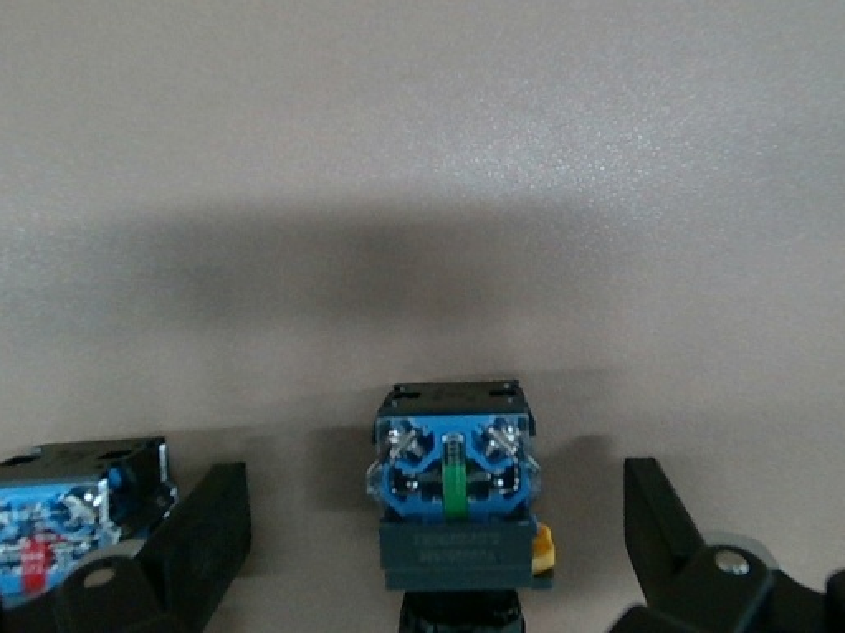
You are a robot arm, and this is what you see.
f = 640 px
The horizontal offset in the image from the tool tip to the yellow button near (543, 551) is 2.5 cm to the right.
From the lens, the yellow button near (543, 551) is about 14.6 cm away.
